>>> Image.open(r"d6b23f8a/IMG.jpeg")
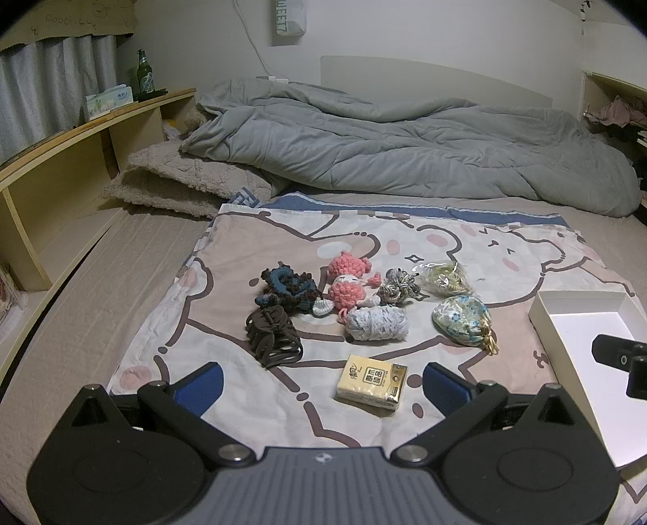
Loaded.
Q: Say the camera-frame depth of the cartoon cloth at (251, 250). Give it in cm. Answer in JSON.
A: {"result_cm": 56.5}
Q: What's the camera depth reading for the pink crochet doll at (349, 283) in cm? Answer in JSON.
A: {"result_cm": 43.6}
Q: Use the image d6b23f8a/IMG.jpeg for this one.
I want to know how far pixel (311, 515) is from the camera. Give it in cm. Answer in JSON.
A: {"result_cm": 4.3}
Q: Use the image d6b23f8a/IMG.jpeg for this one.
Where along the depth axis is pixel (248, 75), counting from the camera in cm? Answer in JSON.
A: {"result_cm": 100.6}
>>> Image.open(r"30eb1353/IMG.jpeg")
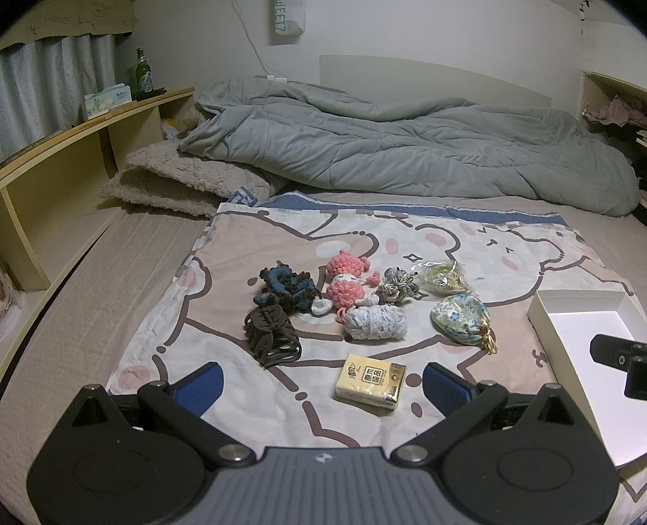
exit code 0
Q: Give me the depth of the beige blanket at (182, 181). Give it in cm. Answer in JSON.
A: {"result_cm": 65.0}
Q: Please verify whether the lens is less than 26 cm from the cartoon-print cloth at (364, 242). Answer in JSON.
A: {"result": false}
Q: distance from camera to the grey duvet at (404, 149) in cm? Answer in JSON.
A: {"result_cm": 79.6}
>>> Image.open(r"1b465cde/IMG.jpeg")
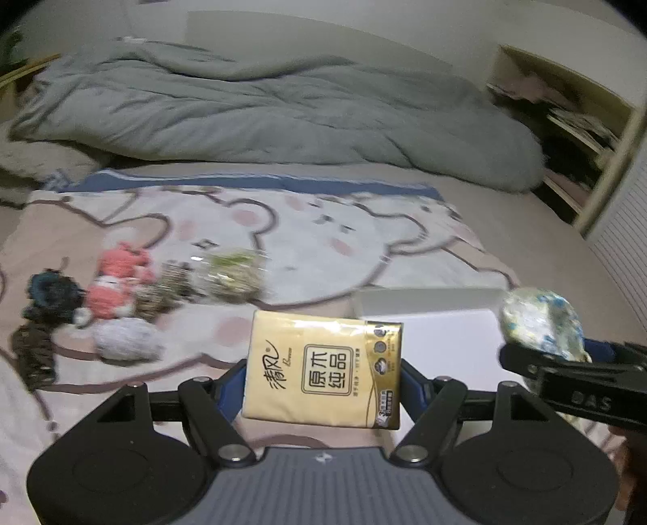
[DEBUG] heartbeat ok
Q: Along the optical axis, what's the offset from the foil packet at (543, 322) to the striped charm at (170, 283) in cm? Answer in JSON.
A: {"result_cm": 17.8}
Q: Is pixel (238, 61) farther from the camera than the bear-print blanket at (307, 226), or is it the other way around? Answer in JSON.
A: {"result": "pixel (238, 61)"}
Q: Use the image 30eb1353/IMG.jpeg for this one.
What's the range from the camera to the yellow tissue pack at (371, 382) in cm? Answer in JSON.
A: {"result_cm": 32.9}
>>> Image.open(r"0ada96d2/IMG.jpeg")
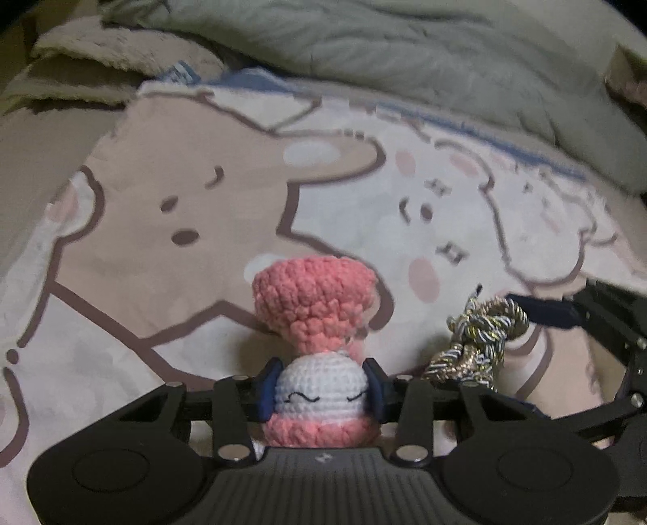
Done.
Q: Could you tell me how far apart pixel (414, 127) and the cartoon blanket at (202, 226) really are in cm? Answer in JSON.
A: {"result_cm": 33.3}
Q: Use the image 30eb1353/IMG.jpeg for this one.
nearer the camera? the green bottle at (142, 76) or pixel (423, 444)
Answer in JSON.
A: {"result": "pixel (423, 444)"}
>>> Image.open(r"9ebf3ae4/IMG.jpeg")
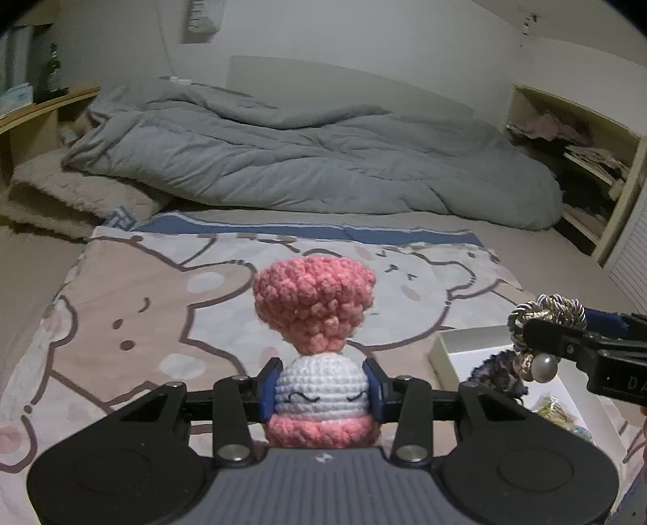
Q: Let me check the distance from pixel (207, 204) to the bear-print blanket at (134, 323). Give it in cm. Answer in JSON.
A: {"result_cm": 43.4}
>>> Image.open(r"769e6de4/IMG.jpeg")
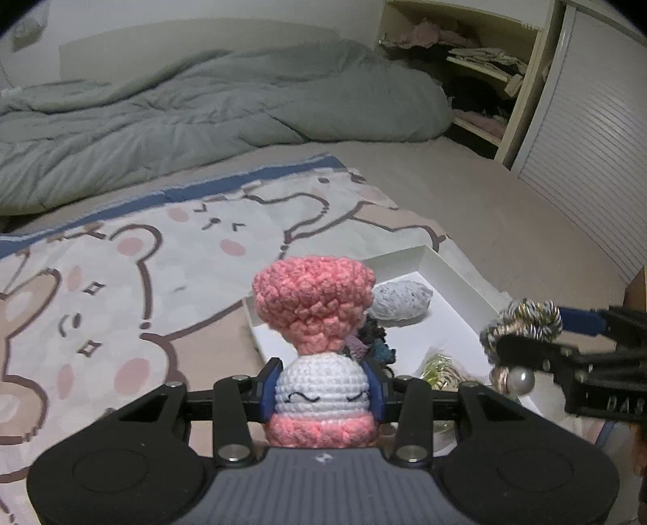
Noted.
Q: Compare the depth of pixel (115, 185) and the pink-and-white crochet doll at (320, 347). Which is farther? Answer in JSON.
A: {"result": "pixel (115, 185)"}
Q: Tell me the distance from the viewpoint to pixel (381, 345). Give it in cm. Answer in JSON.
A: {"result_cm": 28.5}
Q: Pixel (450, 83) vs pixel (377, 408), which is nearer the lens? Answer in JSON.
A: {"result": "pixel (377, 408)"}
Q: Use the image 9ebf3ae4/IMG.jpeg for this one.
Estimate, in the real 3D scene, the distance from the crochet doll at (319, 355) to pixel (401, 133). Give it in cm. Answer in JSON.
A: {"result_cm": 109.7}
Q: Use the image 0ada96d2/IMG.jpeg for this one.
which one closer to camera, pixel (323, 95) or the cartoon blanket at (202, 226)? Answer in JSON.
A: {"result": "cartoon blanket at (202, 226)"}
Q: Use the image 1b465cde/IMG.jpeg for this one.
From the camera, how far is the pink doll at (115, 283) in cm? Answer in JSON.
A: {"result_cm": 31.0}
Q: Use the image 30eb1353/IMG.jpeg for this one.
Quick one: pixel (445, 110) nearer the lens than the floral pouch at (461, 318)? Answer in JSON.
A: {"result": false}
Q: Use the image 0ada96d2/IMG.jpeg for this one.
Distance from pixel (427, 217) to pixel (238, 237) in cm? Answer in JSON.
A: {"result_cm": 18.8}
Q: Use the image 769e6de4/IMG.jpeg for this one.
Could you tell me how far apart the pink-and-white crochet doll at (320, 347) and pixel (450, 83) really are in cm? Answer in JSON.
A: {"result_cm": 149.2}
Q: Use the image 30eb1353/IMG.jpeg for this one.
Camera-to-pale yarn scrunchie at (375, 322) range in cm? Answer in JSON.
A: {"result_cm": 38.5}
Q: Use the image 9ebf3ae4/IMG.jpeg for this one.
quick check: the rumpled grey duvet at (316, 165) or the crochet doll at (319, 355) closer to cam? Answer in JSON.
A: {"result": "crochet doll"}
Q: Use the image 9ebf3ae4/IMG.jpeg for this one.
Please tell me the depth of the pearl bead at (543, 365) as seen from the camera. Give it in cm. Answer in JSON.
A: {"result_cm": 13.5}
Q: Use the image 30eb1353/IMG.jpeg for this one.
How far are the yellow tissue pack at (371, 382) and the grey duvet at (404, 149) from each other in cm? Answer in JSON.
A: {"result_cm": 73.0}
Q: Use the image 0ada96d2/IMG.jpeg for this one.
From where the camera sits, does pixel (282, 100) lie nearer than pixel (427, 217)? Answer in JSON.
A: {"result": false}
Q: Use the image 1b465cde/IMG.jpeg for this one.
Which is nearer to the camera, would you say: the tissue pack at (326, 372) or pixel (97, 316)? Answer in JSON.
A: {"result": "tissue pack at (326, 372)"}
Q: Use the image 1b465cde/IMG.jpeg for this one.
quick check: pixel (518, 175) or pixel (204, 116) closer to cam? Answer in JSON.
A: {"result": "pixel (204, 116)"}
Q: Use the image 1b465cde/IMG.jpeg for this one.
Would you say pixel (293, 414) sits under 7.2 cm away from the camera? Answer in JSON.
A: {"result": false}
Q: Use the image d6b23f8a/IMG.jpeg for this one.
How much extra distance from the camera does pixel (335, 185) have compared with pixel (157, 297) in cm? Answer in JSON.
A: {"result_cm": 30.1}
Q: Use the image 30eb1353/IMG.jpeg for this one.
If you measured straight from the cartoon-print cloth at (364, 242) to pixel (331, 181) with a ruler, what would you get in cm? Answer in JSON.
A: {"result_cm": 29.0}
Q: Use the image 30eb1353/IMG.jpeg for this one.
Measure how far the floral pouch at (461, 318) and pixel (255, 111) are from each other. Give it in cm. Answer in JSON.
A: {"result_cm": 72.2}
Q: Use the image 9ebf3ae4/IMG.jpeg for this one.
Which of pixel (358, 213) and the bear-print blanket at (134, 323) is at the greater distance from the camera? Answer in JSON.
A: {"result": "pixel (358, 213)"}
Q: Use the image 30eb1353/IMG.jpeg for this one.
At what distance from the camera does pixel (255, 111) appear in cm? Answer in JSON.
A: {"result_cm": 69.7}
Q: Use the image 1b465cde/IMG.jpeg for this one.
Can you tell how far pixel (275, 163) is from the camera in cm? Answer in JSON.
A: {"result_cm": 68.3}
